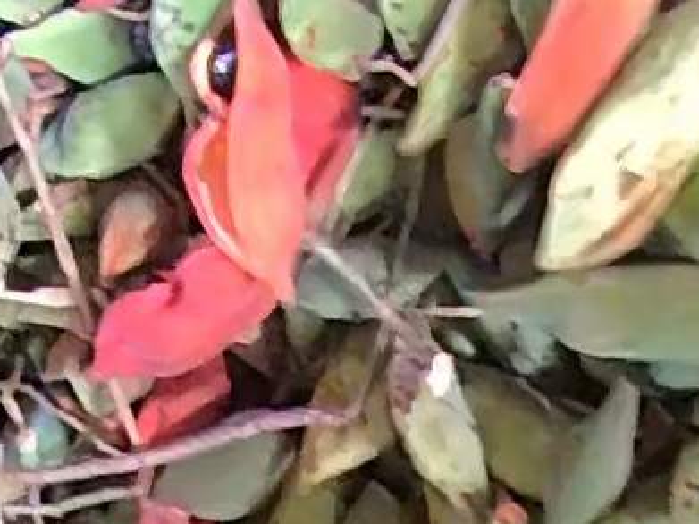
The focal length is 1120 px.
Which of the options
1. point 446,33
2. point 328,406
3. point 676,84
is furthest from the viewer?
point 328,406

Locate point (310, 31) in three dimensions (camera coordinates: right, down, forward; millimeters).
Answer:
(-14, -81, 390)

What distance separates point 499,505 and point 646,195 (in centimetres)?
12.3

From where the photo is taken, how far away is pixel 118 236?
1.440ft

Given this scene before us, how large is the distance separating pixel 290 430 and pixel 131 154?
13.4 centimetres

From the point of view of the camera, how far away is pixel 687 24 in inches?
13.19

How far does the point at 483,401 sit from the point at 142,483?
0.142 meters

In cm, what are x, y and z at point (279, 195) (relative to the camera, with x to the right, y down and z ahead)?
(-2.4, -2.3, 38.7)

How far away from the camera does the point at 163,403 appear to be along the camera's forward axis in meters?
0.474

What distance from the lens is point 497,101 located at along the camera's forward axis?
368mm

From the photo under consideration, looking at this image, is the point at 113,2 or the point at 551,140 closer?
the point at 551,140

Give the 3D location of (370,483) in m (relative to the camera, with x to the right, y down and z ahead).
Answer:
(0.007, 0.084, 0.443)

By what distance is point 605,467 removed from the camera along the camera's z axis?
1.264ft

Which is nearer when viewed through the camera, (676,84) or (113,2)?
(676,84)

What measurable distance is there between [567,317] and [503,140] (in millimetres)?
59

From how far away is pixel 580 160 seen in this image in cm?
34.5

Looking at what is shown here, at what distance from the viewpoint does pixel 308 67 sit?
0.403 meters

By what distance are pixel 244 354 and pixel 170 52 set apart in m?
0.136

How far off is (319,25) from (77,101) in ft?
0.453

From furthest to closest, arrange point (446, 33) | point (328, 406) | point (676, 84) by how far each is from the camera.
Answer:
1. point (328, 406)
2. point (446, 33)
3. point (676, 84)

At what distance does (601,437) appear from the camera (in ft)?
1.258

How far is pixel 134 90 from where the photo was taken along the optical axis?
0.469 metres
